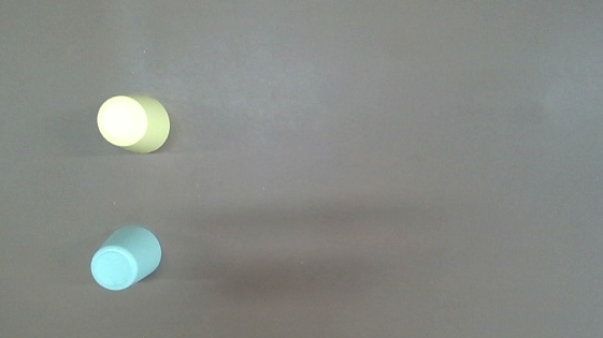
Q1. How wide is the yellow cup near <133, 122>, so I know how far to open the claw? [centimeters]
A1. about 6.5 centimeters

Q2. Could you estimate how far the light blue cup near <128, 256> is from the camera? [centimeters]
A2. about 49.1 centimeters

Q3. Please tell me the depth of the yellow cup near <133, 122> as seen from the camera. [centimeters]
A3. about 46.5 centimeters

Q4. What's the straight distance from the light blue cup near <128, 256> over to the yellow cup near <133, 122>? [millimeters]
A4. about 156 millimeters

